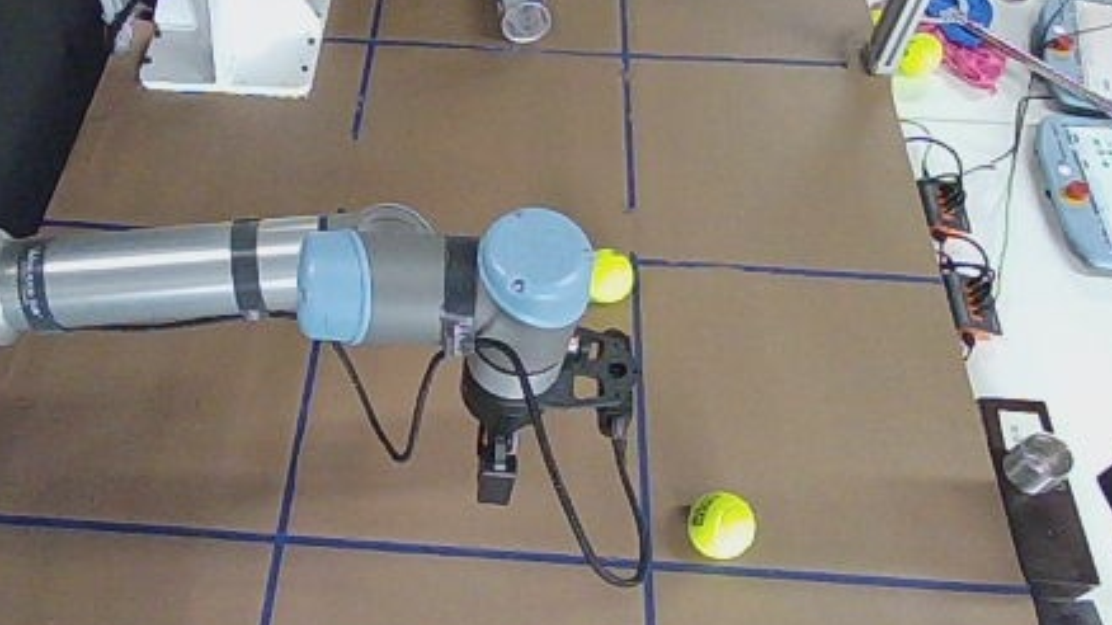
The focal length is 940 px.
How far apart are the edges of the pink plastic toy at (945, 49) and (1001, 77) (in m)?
0.10
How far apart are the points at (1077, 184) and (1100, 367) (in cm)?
29.4
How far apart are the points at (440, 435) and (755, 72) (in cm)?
77.7
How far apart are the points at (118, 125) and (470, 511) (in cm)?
77.5
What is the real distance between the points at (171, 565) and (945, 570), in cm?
82.9
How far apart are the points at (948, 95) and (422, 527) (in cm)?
115.8
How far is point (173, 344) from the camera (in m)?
1.16
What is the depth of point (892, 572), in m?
1.00
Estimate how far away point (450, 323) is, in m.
0.61
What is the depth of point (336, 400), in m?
1.11
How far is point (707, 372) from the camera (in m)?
1.14
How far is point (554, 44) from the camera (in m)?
1.48
